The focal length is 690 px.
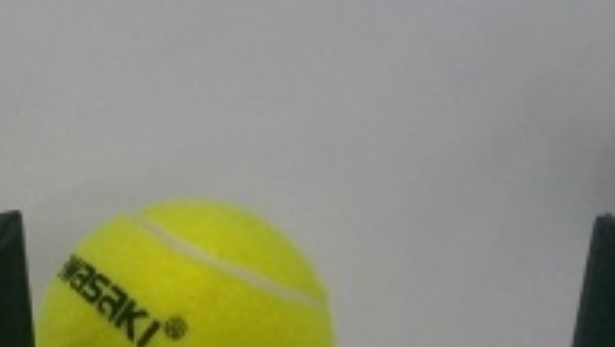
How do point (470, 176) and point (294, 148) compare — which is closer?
point (294, 148)

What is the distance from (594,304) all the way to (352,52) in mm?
191

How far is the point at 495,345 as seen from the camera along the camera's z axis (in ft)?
0.755

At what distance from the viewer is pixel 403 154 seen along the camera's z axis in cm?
26.2

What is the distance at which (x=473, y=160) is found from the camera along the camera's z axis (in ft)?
0.900

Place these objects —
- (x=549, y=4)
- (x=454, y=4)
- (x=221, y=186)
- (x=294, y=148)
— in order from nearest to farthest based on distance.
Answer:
(x=221, y=186)
(x=294, y=148)
(x=454, y=4)
(x=549, y=4)

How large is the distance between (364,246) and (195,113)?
0.072m

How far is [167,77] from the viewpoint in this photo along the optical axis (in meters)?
0.238

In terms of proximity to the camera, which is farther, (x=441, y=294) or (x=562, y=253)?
(x=562, y=253)

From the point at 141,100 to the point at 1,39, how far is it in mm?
49

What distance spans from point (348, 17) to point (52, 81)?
127 millimetres

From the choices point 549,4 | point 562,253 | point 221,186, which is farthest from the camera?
point 549,4

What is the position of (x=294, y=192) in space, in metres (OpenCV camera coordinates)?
(-0.005, 0.007, 0.232)

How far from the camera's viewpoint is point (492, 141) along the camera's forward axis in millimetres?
284

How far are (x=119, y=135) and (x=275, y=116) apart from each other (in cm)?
5.7

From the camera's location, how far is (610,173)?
0.301 metres

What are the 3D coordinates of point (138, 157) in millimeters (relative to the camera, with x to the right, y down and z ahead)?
(-54, -5, 216)

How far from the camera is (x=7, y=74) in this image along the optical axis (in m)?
0.214

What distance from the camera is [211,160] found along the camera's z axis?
8.90 inches

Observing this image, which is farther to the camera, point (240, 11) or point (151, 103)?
point (240, 11)

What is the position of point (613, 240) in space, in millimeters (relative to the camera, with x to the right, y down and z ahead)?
(42, 10, 100)

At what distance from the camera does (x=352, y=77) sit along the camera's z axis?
273 millimetres

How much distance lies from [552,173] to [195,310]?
0.203m
